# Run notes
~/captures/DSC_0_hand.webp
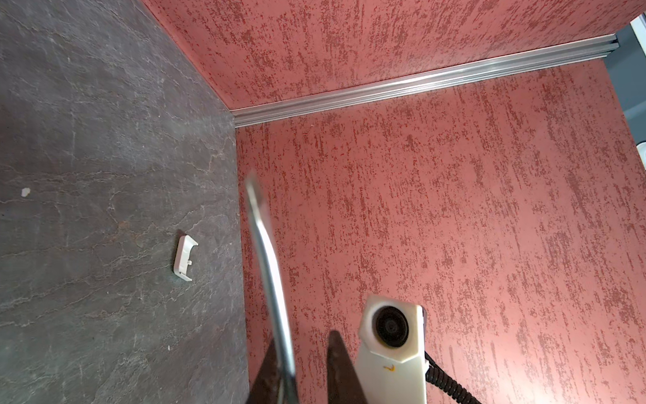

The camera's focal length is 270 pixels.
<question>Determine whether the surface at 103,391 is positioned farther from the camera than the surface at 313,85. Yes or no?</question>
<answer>no</answer>
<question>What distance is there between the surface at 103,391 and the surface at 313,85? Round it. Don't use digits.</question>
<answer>sixty-four centimetres</answer>
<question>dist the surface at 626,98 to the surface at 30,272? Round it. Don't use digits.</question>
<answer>one hundred seventeen centimetres</answer>
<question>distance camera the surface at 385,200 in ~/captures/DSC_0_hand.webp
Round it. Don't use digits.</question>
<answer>sixty-nine centimetres</answer>
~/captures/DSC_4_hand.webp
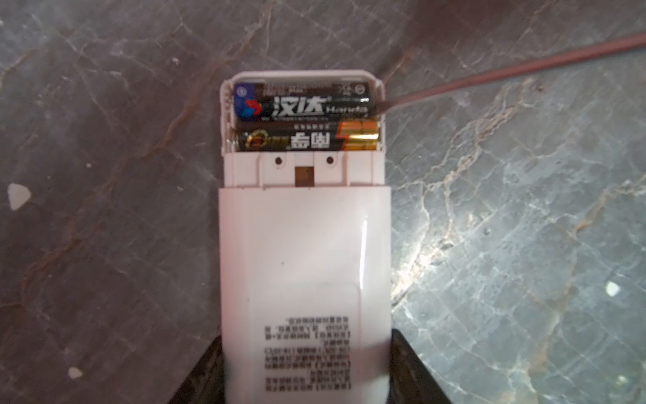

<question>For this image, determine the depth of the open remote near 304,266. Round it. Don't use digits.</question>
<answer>eight centimetres</answer>
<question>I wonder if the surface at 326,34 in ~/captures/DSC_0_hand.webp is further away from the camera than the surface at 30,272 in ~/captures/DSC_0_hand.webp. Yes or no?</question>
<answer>yes</answer>
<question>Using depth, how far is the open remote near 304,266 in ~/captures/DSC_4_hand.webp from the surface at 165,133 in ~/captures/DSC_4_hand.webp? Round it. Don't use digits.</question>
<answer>seven centimetres</answer>
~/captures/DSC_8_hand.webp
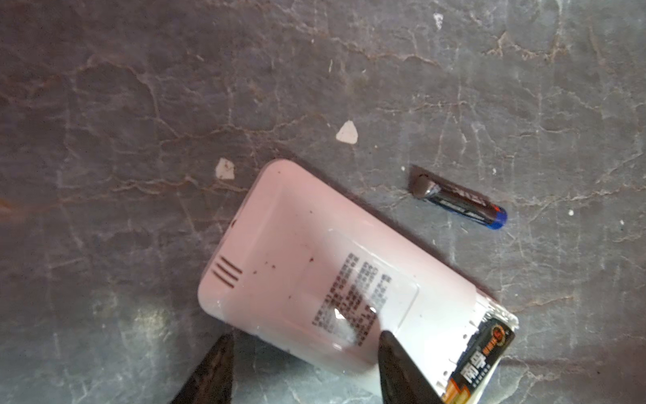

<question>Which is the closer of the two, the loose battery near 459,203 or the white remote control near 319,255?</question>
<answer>the white remote control</answer>
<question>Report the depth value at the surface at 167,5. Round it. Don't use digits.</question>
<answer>eight centimetres</answer>
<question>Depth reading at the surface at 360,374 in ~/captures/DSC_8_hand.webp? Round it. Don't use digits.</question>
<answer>ten centimetres</answer>
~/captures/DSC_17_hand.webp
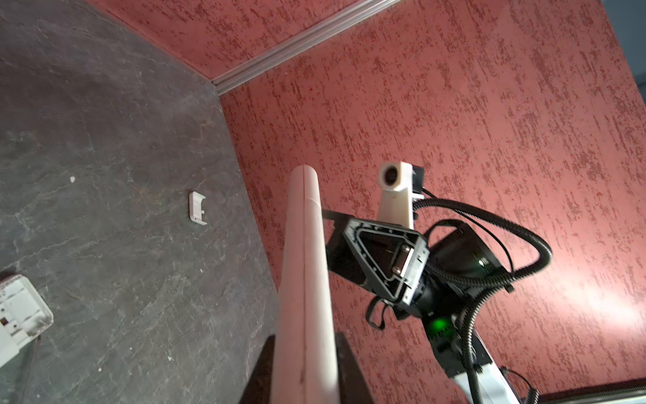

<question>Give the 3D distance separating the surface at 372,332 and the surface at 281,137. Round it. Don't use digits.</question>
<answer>fifty-seven centimetres</answer>
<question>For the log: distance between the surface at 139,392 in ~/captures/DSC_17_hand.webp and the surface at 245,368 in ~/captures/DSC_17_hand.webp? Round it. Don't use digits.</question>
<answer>twenty-three centimetres</answer>
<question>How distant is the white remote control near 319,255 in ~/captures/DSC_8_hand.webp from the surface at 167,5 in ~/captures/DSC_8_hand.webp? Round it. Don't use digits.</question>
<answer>nine centimetres</answer>
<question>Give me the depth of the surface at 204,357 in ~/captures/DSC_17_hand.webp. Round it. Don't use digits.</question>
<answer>forty-two centimetres</answer>
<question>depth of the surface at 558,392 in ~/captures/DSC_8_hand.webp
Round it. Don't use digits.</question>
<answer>sixteen centimetres</answer>
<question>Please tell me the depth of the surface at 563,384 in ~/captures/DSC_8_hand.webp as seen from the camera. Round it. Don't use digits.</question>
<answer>sixteen centimetres</answer>
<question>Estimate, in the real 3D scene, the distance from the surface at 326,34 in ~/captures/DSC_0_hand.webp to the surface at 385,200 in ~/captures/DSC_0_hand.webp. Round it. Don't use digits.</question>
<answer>thirty-seven centimetres</answer>
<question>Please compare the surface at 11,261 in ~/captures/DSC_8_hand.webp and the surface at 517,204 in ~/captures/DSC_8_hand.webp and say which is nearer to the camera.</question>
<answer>the surface at 11,261 in ~/captures/DSC_8_hand.webp</answer>
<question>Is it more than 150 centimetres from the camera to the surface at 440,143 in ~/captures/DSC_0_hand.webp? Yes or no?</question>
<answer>no</answer>
